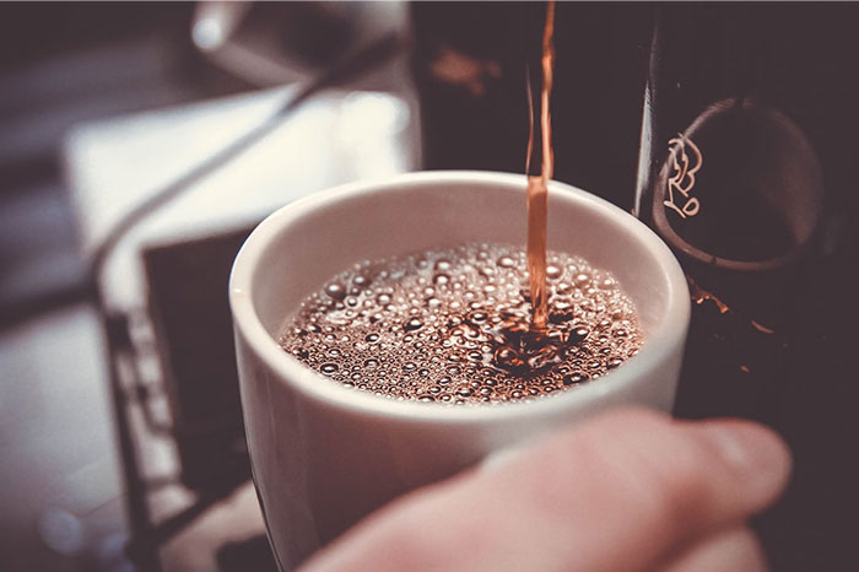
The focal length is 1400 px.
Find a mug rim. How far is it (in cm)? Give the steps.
Location: (436, 410)
Edge pixels: (230, 300), (686, 318)
Apparent size = √((686 - 230)² + (318 - 300)²) = 456 px
True size ≈ 8.0 cm
Depth = focal length × true size / apparent size = 1400 × 8.0 / 456 = 24.6 cm
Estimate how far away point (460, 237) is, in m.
0.314
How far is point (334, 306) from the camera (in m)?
0.302
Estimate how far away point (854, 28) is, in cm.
23.1
